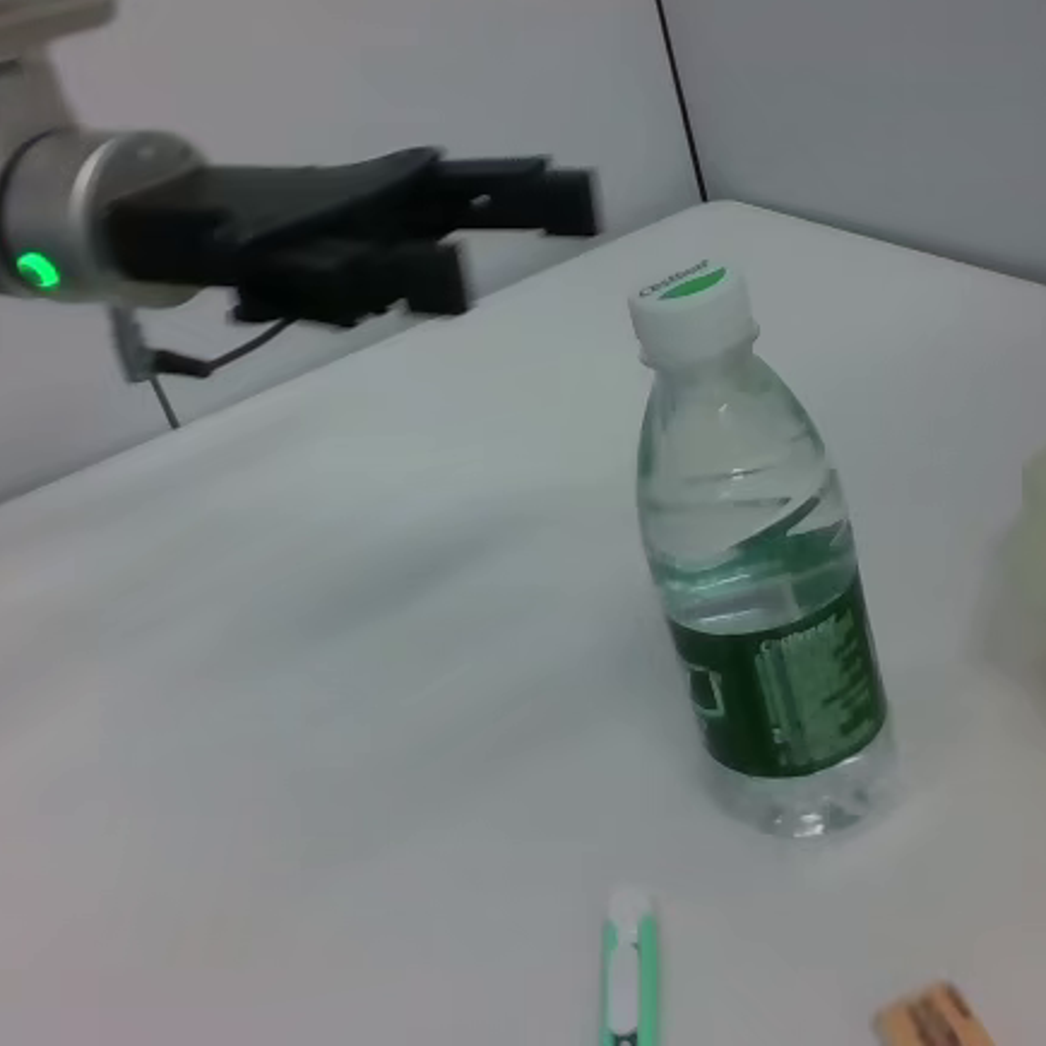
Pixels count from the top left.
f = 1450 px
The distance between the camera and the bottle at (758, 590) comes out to 40.1 cm.
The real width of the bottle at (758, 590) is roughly 5.8 cm.
